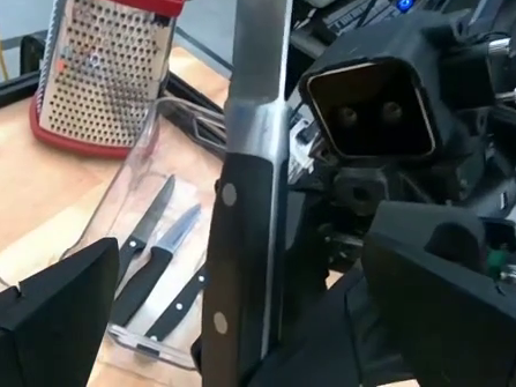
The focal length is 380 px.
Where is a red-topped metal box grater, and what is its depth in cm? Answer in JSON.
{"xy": [117, 7], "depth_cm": 33.4}
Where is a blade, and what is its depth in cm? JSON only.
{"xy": [171, 240], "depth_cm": 40.5}
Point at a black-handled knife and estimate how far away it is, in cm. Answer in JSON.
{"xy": [169, 321], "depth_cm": 34.7}
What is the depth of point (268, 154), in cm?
10.3
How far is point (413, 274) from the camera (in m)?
0.084
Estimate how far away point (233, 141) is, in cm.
10.6
